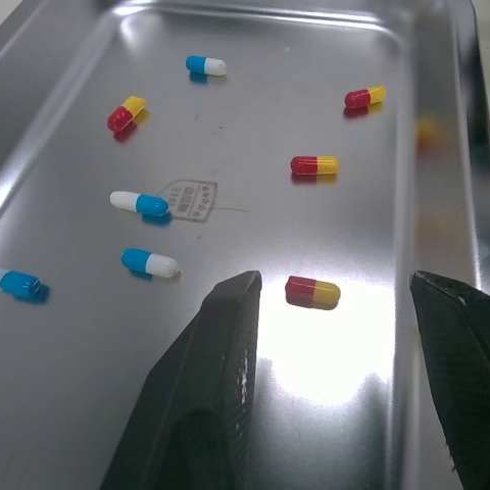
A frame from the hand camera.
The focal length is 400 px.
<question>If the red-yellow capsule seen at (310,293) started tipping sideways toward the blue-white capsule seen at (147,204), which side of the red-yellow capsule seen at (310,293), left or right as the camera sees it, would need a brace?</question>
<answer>Left.</answer>
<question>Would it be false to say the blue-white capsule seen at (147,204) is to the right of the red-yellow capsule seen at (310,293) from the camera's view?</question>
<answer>Yes.</answer>
